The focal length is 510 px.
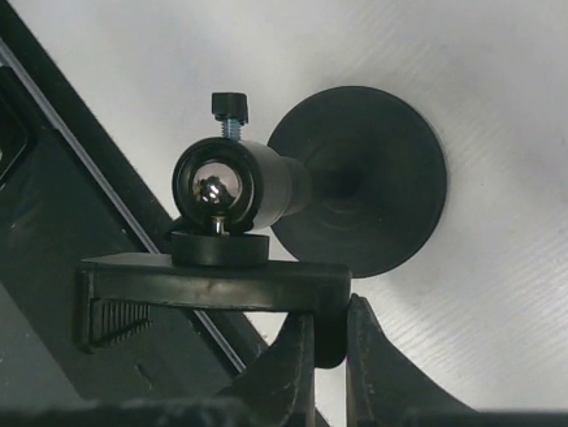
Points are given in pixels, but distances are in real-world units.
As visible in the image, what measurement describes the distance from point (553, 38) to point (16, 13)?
0.380m

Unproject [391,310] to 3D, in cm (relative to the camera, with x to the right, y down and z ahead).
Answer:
(6.7, 6.0, 30.7)

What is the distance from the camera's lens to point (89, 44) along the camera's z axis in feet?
1.266

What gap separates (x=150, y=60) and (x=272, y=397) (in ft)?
1.076

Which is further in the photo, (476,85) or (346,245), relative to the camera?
(346,245)

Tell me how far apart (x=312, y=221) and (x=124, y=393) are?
211 millimetres

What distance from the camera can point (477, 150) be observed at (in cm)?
28.0

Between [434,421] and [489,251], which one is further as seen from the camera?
[489,251]

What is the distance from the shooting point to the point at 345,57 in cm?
30.8

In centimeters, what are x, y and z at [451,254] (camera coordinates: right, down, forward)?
(9.9, 2.4, 28.9)

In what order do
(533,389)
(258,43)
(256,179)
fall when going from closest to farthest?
(256,179) < (533,389) < (258,43)

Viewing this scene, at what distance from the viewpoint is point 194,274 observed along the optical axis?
12.8 centimetres

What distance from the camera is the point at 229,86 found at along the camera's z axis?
341 millimetres

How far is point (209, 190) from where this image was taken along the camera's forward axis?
5.42 inches

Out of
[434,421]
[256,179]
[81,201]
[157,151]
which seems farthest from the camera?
[81,201]

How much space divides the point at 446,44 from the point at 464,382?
7.76 inches

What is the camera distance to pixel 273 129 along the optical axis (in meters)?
0.331

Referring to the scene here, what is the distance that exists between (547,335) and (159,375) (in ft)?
0.888

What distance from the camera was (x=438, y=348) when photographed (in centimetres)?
29.6

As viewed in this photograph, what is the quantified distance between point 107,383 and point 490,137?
1.086 ft

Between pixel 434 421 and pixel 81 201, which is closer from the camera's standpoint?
pixel 434 421

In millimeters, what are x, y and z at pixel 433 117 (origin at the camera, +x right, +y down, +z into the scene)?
(86, -55, 289)

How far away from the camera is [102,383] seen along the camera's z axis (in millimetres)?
403
